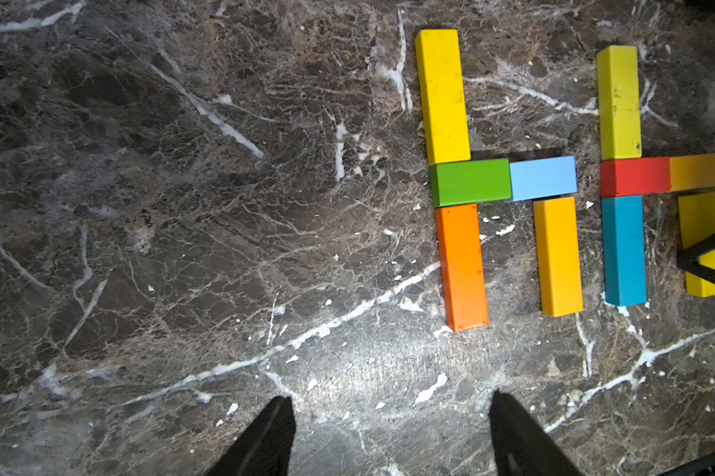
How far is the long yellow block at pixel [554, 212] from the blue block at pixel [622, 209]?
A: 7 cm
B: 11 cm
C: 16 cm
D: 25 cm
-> A
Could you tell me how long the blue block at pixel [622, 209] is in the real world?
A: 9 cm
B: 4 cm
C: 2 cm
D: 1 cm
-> A
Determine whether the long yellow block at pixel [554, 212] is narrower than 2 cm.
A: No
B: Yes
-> A
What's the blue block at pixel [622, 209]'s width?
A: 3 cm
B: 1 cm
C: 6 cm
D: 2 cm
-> A
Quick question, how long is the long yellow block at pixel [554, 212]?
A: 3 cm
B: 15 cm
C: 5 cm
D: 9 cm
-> D
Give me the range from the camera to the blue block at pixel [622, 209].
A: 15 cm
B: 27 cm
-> B
